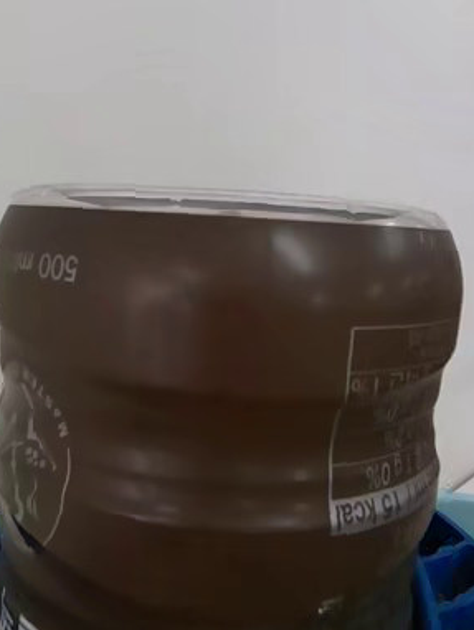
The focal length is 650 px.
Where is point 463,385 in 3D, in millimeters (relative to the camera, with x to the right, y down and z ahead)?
(194, 60, 565)

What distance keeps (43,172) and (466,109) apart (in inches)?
10.29

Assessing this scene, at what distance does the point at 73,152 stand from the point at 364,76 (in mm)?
152

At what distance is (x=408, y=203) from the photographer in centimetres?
37.7

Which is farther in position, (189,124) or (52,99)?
(189,124)

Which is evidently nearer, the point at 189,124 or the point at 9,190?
the point at 9,190

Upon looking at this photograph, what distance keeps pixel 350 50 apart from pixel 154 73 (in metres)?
0.106

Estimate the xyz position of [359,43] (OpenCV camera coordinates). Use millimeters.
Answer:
(55, -122, 290)

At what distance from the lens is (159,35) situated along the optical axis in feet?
0.731

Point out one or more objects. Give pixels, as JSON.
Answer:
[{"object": "bottle", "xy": [217, 436]}]

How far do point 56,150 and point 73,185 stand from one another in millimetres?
14

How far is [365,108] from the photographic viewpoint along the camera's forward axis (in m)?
0.314

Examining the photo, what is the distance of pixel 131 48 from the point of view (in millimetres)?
218

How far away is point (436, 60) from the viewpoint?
0.334m

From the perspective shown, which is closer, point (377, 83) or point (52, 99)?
point (52, 99)

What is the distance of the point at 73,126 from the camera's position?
216 millimetres

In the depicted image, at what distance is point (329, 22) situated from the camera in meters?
0.273

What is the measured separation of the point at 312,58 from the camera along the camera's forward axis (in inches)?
10.87
